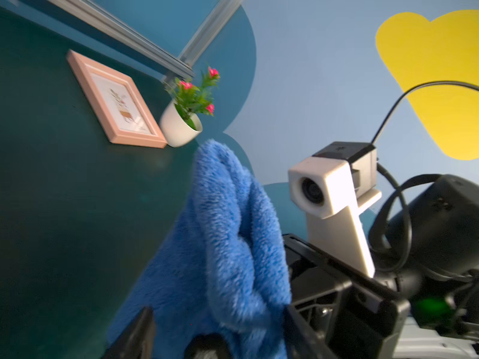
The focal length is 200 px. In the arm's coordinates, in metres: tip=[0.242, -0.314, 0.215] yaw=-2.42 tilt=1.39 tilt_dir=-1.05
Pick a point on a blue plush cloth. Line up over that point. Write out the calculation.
Blue plush cloth: pixel (245, 287)
Where the gripper would land: (218, 299)
Offset right in the picture ≈ -0.006 m, ignoring height (the point only appears right of the landing spot because of the viewpoint)
Offset up in the picture ≈ -0.002 m
Picture right, in the arm's axes = (cos(yaw), sin(yaw)) = (cos(-2.42), sin(-2.42)) = (-0.751, -0.661)
Picture up, in the arm's axes = (-sin(yaw), cos(yaw)) = (0.661, -0.751)
Move = offset right × picture right + offset up × picture up = -0.006 × (-0.751, -0.661) + (-0.002) × (0.661, -0.751) = (0.003, 0.005) m
Goal = tip + move = (0.242, -0.314) + (0.003, 0.005) = (0.245, -0.309) m
Length of the move = √(0.003² + 0.005²) = 0.006 m
Lined up before the move (within 0.02 m)? 0.006 < 0.02, so yes
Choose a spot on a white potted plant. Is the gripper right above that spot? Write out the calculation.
White potted plant: pixel (181, 126)
Where the gripper would land: (218, 299)
Offset right in the picture ≈ 0.025 m, ignoring height (the point only appears left of the landing spot because of the viewpoint)
Offset up in the picture ≈ 0.381 m
Picture right, in the arm's axes = (cos(yaw), sin(yaw)) = (cos(-2.42), sin(-2.42)) = (-0.751, -0.661)
Picture up, in the arm's axes = (-sin(yaw), cos(yaw)) = (0.661, -0.751)
Move = offset right × picture right + offset up × picture up = 0.025 × (-0.751, -0.661) + 0.381 × (0.661, -0.751) = (0.233, -0.303) m
Goal = tip + move = (0.242, -0.314) + (0.233, -0.303) = (0.475, -0.617) m
Length of the move = √(0.233² + (-0.303)²) = 0.382 m
Lined up (within 0.02 m)? 0.382 ≥ 0.02, so no
